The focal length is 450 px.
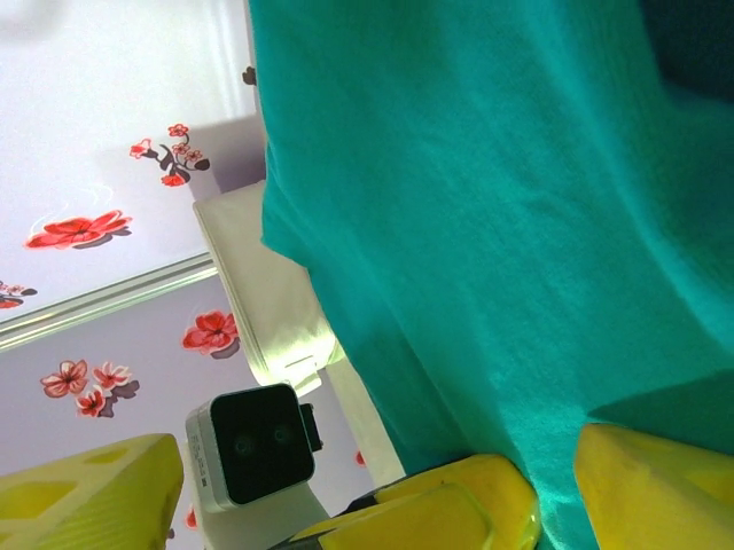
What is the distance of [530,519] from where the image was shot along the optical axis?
5.12 inches

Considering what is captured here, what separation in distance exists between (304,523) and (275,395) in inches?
2.00

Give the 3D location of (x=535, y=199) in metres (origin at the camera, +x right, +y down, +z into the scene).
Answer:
(0.030, -0.014, 0.081)

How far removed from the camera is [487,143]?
0.08 meters

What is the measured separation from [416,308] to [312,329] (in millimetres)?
363

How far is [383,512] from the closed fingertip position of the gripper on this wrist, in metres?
0.03

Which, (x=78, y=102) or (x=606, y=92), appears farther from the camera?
(x=78, y=102)

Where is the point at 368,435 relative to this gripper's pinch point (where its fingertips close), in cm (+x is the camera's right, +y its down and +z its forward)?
(-0.4, 15.7, 44.4)

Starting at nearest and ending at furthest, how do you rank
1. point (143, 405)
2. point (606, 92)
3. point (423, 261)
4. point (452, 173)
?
1. point (606, 92)
2. point (452, 173)
3. point (423, 261)
4. point (143, 405)

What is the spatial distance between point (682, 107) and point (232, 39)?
1.327 ft

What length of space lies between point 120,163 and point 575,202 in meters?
0.51

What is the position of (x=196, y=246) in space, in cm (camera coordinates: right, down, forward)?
(-28.6, -4.8, 73.4)

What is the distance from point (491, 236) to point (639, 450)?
47 mm

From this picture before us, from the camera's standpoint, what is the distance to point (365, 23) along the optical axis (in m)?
0.09

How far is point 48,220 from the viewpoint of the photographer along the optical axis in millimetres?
512

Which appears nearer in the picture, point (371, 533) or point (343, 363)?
point (371, 533)

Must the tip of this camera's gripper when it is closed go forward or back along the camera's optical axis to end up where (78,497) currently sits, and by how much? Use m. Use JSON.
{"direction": "back", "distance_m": 0.027}

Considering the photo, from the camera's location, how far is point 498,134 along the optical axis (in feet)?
0.26

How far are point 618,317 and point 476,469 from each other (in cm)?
8.0

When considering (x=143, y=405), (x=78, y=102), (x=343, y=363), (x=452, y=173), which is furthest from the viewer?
(x=143, y=405)

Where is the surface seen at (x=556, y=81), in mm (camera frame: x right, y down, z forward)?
(28, -29, 67)

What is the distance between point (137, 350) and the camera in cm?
74.0

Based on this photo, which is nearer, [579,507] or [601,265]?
[601,265]

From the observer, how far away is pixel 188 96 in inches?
16.69

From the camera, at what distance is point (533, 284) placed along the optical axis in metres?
0.09

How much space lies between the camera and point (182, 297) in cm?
77.6

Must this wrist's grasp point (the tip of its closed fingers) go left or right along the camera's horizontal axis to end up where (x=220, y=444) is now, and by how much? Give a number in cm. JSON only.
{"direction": "left", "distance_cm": 5.8}
